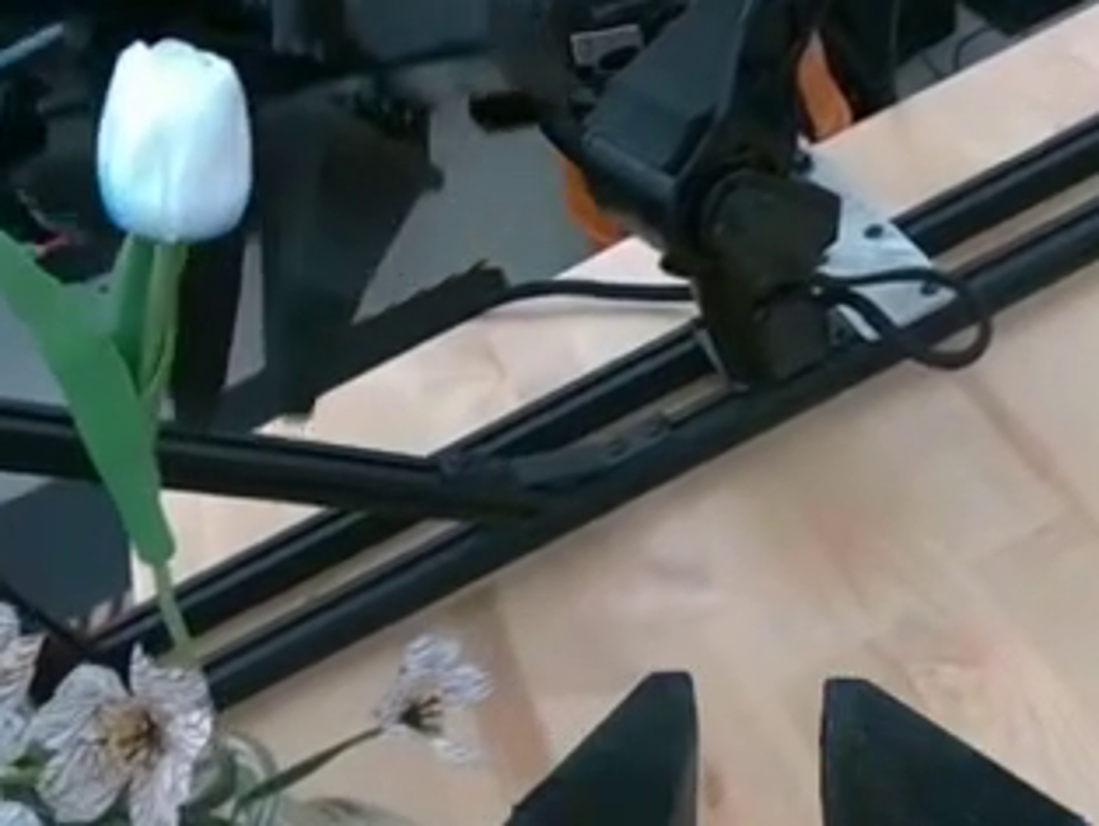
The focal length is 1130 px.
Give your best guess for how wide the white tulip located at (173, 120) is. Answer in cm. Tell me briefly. To fit around the white tulip located at (173, 120), the fingers should spread 3.0 cm.
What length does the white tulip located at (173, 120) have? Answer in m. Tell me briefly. Taking its longest dimension, the white tulip located at (173, 120) measures about 0.042 m.
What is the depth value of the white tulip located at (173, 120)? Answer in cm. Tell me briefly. The depth of the white tulip located at (173, 120) is 23.3 cm.
